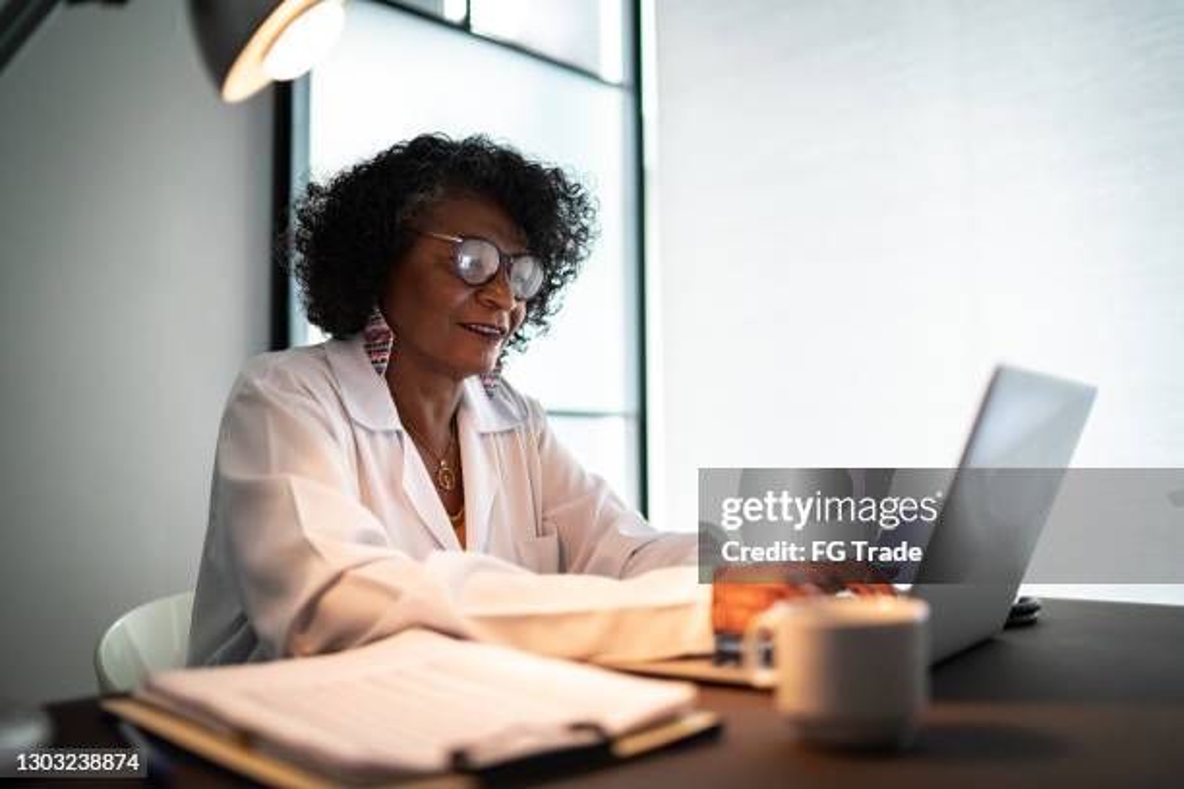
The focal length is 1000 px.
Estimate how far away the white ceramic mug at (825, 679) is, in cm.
69.2
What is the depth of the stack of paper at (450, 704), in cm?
70.6
